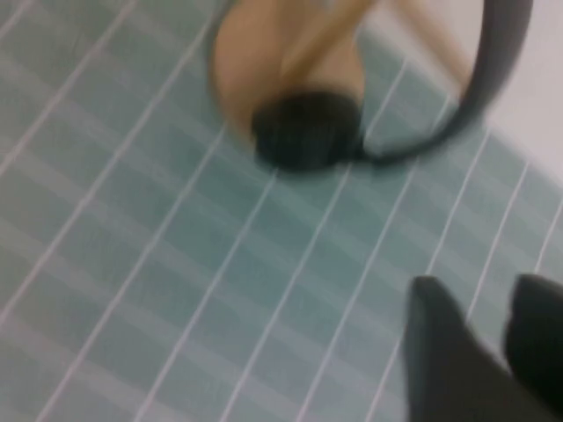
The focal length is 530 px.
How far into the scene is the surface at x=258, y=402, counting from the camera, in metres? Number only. 0.401
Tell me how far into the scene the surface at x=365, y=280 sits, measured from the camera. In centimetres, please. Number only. 48.1
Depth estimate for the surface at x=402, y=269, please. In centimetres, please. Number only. 50.1
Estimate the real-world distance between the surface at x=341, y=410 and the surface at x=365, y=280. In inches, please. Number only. 17.5
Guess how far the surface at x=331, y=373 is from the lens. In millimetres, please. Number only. 47
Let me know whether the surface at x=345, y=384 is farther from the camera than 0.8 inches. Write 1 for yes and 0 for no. 1
